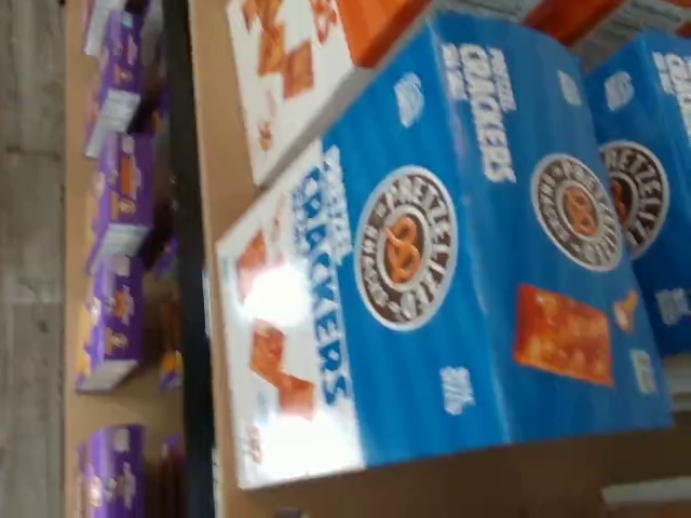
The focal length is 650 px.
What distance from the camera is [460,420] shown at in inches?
7.55

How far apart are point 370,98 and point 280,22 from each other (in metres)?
0.158

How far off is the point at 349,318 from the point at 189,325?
193 mm

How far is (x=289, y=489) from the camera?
0.359 m

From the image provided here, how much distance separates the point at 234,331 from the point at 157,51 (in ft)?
2.711

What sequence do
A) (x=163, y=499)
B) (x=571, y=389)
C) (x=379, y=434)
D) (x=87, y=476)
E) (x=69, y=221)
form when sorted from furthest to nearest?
(x=69, y=221), (x=163, y=499), (x=87, y=476), (x=379, y=434), (x=571, y=389)

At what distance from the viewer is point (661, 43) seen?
0.288 meters

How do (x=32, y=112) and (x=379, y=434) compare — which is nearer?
(x=379, y=434)

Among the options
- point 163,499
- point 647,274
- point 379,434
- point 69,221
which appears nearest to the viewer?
point 379,434

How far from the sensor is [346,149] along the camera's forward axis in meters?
0.261

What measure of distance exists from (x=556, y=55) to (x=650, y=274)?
3.93 inches

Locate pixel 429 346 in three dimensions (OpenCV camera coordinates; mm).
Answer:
(24, 24, 208)

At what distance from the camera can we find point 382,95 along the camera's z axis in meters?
0.241

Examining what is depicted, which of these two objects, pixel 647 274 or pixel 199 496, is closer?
pixel 647 274

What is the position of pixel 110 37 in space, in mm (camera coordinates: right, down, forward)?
(-352, -336, 944)

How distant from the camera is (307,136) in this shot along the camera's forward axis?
1.200ft

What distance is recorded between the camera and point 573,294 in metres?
0.198

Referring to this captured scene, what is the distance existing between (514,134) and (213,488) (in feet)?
0.858

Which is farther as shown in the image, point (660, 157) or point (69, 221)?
point (69, 221)

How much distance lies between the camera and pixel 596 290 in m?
0.203

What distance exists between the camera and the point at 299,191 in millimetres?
294

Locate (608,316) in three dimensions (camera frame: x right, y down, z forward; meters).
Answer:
(0.078, 0.014, 0.202)

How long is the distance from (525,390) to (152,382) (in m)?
0.889
